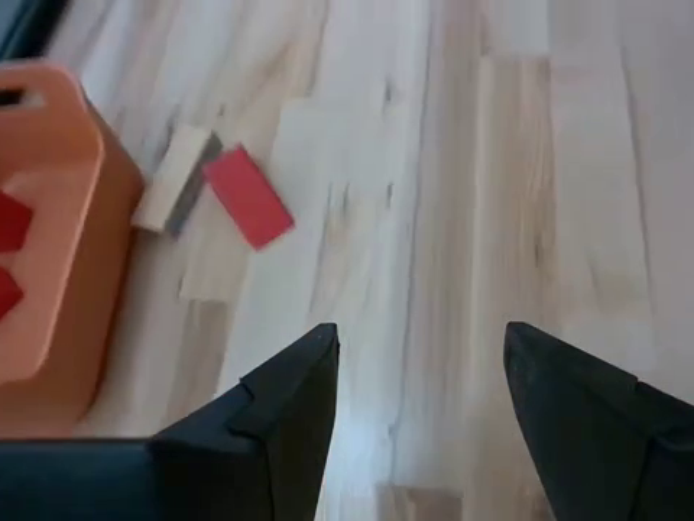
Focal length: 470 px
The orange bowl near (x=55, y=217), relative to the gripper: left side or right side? I'd say left.
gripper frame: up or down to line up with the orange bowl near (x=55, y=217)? You'd move down.
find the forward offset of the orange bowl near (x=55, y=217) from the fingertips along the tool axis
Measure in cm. 20.6 centimeters or so.
